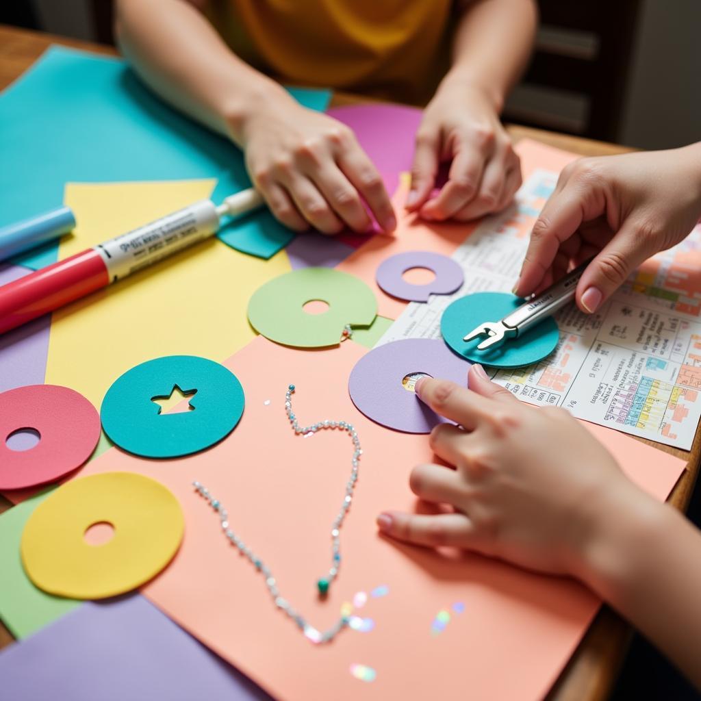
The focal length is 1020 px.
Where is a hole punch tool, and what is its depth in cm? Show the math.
Position in the image: (528, 313)
Edges: (478, 345), (590, 261)
Size in the image = sqrt((590 - 478)**2 + (345 - 261)**2) = 140 px
True size ~ 8.2 cm
Distance = focal length * true size / size in the image = 1020 * 8.2 / 140 = 59.7 cm
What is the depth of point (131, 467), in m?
0.52
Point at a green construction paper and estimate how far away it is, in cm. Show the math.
Position in the image: (301, 290)
Edges: (248, 314), (376, 300)
Size in the image = sqrt((376 - 248)**2 + (314 - 300)**2) = 129 px
True size ~ 7.7 cm
Distance = focal length * true size / size in the image = 1020 * 7.7 / 129 = 60.9 cm
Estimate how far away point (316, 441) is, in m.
0.53
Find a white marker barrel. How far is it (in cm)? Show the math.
Position in the image: (158, 239)
Edges: (105, 264), (215, 212)
Size in the image = sqrt((215 - 105)**2 + (264 - 212)**2) = 122 px
True size ~ 7.6 cm
Distance = focal length * true size / size in the image = 1020 * 7.6 / 122 = 63.5 cm
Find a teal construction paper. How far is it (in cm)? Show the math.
Position in the image: (172, 427)
Edges: (101, 419), (241, 393)
Size in the image = sqrt((241 - 101)**2 + (419 - 393)**2) = 142 px
True size ~ 7.6 cm
Distance = focal length * true size / size in the image = 1020 * 7.6 / 142 = 54.6 cm
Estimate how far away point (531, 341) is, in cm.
58.9
